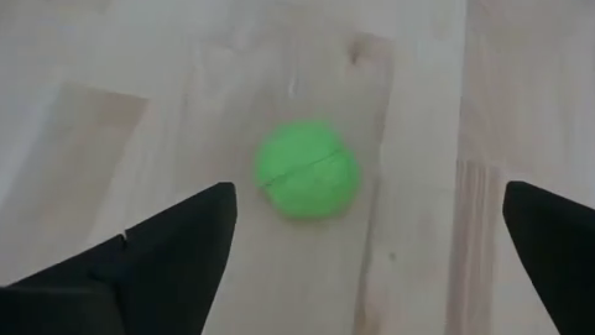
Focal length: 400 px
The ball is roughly 0.05 m across.
